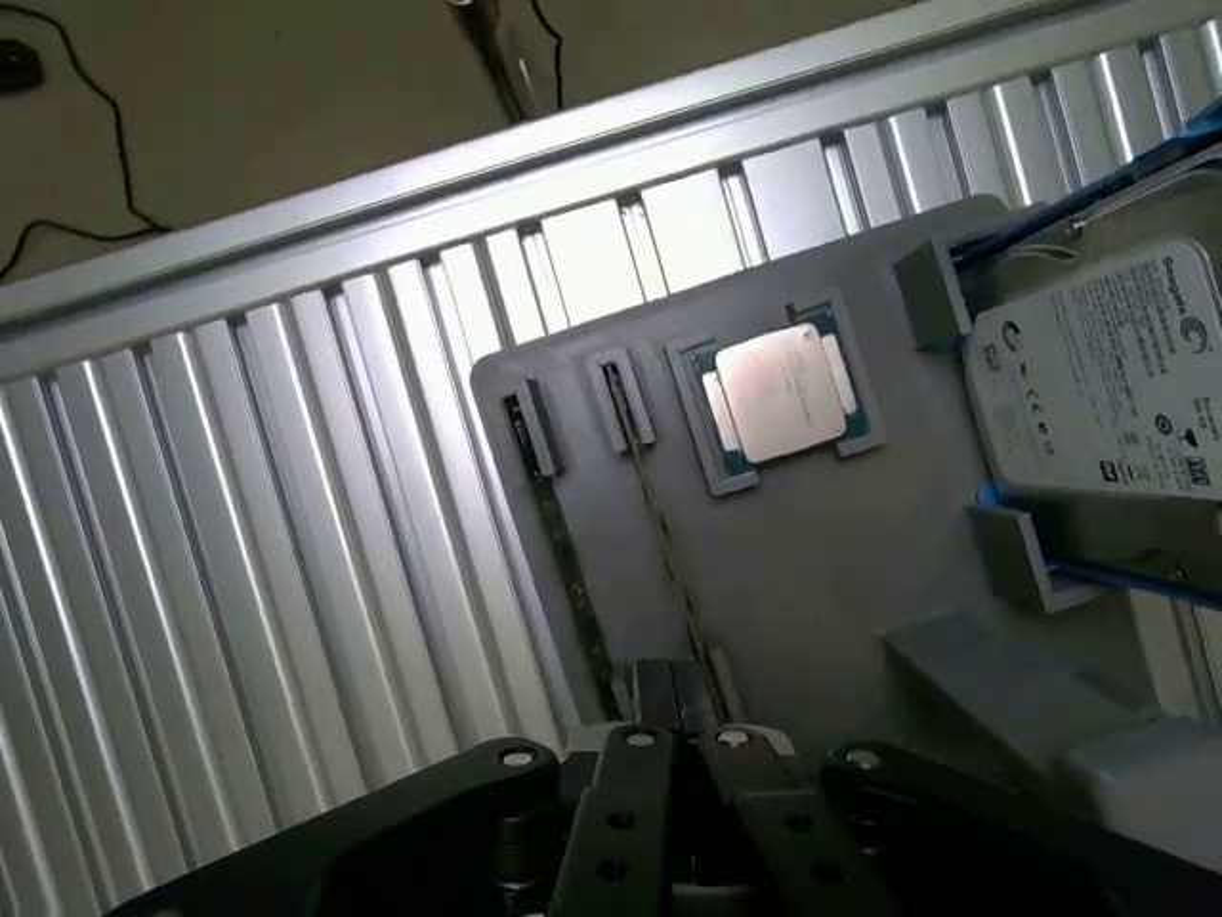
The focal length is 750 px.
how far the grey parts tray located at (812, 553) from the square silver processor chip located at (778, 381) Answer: 0.065 m
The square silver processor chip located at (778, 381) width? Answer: 0.039 m
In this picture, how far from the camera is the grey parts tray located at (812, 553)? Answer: 0.277 m
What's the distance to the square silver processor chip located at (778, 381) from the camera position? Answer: 0.263 m
